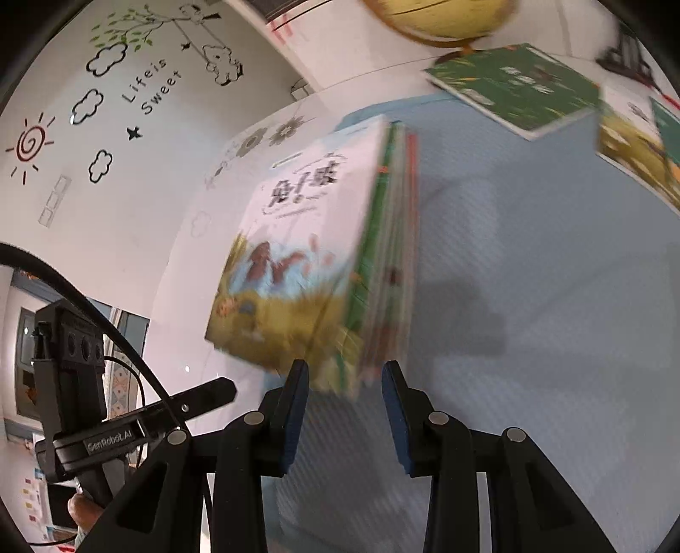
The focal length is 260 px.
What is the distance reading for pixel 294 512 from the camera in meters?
0.162

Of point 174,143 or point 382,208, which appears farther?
point 174,143

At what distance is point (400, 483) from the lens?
5.39 inches

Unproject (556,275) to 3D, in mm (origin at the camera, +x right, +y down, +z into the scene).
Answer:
(135, -16, 125)

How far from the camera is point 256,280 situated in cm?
20.1

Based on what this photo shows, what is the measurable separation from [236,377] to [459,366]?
0.206 metres

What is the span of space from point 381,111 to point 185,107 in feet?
5.076

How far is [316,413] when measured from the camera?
0.182m

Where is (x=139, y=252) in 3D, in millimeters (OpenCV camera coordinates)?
(-1033, -242, 1029)

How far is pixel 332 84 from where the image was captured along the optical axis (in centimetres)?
36.4

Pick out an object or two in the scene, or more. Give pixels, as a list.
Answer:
- green book (519, 85)

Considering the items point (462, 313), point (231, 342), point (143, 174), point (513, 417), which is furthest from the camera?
point (143, 174)

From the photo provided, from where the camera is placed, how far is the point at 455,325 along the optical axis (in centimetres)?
15.4

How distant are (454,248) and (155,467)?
7.72 inches

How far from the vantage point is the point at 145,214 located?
3.323 feet

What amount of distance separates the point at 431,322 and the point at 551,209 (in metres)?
0.123

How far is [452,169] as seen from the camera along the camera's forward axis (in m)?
0.187
